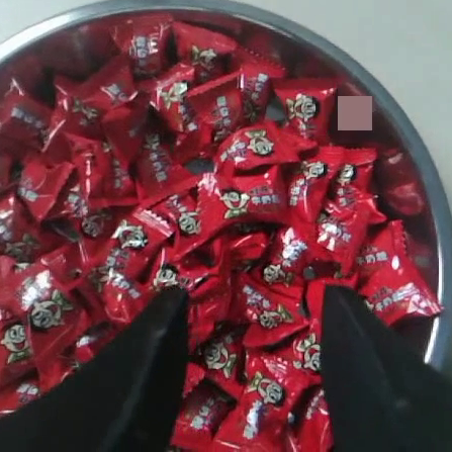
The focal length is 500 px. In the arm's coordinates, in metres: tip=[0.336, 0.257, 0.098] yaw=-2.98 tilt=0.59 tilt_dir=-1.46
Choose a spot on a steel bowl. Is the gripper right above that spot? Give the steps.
Steel bowl: pixel (64, 37)
Going straight down, the gripper lands at: (244, 315)
Gap right in the picture: about -0.085 m
Gap up in the picture: about 0.121 m
Picture right, in the arm's axes = (cos(yaw), sin(yaw)) = (cos(-2.98), sin(-2.98)) = (-0.987, -0.161)
Picture up, in the arm's axes = (-sin(yaw), cos(yaw)) = (0.161, -0.987)
Move = gap right * picture right + gap up * picture up = -0.085 * (-0.987, -0.161) + 0.121 * (0.161, -0.987) = (0.103, -0.106) m
Target = tip + move = (0.336, 0.257) + (0.103, -0.106) = (0.439, 0.151) m
Length of the move = sqrt(0.103^2 + (-0.106)^2) = 0.148 m
Lined up (within 0.02 m)? 0.148 >= 0.02, so no
